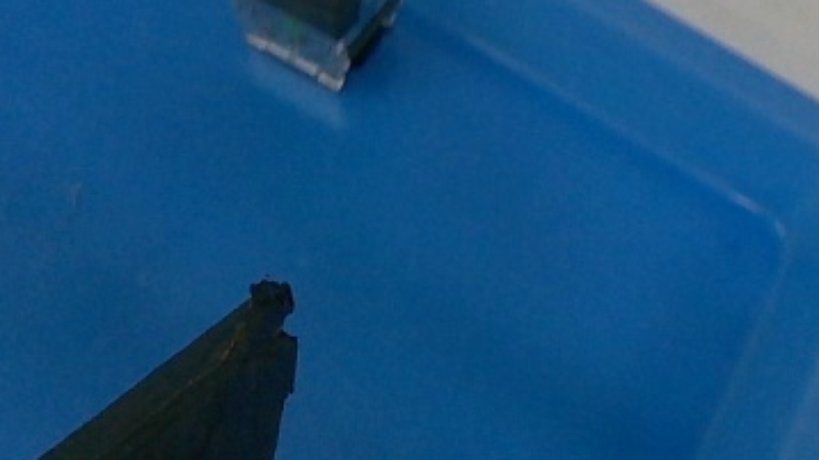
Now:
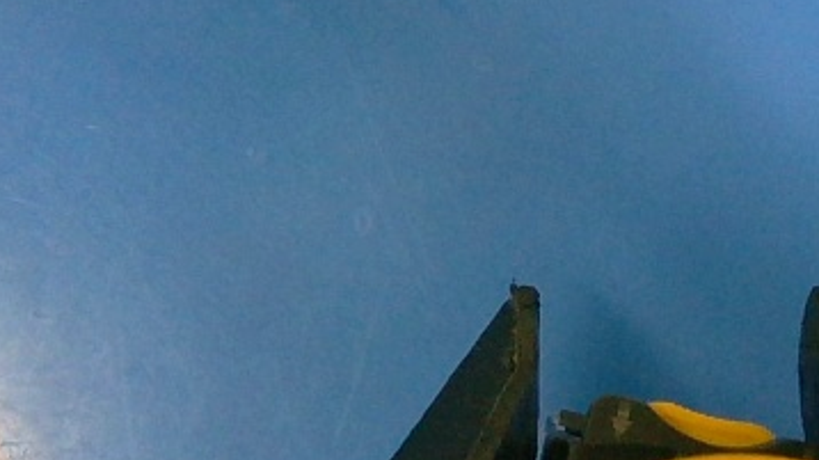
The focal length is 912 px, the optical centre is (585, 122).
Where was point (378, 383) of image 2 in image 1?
out of view
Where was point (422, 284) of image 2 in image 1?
out of view
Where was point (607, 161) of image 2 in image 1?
[311, 407]
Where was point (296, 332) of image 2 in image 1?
out of view
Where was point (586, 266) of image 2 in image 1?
out of view
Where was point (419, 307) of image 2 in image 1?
out of view
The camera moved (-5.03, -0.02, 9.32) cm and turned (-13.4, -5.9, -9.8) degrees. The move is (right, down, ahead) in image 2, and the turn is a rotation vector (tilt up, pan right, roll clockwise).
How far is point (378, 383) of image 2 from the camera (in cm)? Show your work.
Same point in image 1: out of view, so can't triangulate
Depth ≈ 11.7 cm
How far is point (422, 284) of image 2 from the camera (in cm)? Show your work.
Same point in image 1: out of view, so can't triangulate
Depth ≈ 12.1 cm
